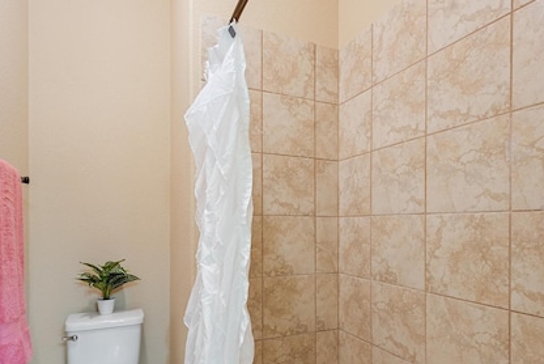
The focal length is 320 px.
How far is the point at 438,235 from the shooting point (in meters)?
1.20

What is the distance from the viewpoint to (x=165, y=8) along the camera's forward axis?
2.13 m

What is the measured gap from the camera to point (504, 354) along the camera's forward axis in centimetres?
96

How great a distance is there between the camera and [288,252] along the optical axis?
1585 millimetres

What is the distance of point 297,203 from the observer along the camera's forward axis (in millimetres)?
1632

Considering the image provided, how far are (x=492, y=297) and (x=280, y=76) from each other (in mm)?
1272

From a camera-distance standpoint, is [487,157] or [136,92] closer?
[487,157]

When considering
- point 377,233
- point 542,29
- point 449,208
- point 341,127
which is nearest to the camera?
point 542,29

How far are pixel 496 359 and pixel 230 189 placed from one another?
986 mm

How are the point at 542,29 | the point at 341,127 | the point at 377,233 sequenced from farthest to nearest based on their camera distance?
the point at 341,127 → the point at 377,233 → the point at 542,29

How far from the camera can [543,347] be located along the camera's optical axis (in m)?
0.88

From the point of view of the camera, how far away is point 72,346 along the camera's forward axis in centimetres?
157

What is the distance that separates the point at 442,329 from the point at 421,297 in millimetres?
129

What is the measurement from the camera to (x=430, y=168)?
1252 millimetres

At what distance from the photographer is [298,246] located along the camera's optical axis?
161 cm

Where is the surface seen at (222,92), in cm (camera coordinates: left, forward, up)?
(15, 104, 27)

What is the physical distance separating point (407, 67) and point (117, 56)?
1.61 metres

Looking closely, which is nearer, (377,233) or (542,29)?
(542,29)

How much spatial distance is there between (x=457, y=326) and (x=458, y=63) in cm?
91

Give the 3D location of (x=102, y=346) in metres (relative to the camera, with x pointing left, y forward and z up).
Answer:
(0.89, 1.60, -0.87)

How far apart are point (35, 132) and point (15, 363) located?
1245 mm

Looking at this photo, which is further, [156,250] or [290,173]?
[156,250]

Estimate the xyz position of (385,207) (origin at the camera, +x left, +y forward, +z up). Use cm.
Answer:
(-50, 144, -12)
